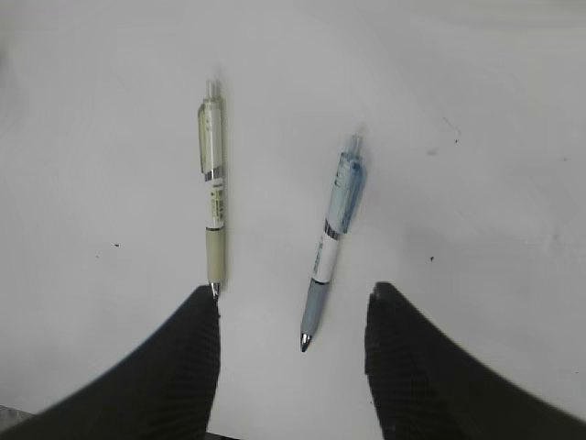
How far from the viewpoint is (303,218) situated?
0.287 m

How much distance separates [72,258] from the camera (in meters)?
0.343

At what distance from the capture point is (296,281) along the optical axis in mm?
300

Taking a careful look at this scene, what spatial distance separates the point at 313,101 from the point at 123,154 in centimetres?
13.8

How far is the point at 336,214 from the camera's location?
0.276 m

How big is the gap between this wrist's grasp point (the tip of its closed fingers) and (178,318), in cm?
3.3

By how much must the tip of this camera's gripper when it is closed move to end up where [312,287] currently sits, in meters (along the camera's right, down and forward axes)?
(0.013, 0.029, 0.168)

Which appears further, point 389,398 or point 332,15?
point 332,15

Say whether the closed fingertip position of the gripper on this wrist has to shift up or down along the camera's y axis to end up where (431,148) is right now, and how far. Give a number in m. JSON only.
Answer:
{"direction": "up", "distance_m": 0.057}

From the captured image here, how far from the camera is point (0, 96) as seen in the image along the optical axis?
322 millimetres

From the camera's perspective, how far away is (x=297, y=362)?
0.317 meters

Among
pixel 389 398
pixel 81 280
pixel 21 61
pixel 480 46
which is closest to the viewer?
pixel 389 398

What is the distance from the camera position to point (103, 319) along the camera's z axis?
352 millimetres

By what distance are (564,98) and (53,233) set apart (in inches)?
13.68

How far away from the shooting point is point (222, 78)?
277mm

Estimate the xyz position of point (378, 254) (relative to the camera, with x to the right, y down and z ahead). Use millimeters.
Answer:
(52, 32, 281)

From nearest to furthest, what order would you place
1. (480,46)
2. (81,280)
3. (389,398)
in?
(389,398) → (480,46) → (81,280)

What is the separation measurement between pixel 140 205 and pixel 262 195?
0.298 ft

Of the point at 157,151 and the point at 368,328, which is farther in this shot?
the point at 157,151

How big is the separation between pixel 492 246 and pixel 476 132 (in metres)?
0.067

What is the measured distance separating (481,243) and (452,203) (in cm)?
2.9

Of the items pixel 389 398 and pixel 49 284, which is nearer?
pixel 389 398

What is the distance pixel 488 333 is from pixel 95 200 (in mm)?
277

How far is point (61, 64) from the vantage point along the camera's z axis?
303mm

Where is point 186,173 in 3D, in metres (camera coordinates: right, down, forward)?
(-0.072, -0.019, 0.300)

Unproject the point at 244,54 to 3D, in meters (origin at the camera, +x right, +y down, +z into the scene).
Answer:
(-0.030, -0.089, 0.270)

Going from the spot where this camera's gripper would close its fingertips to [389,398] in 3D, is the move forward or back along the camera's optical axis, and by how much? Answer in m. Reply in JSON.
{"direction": "back", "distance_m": 0.022}
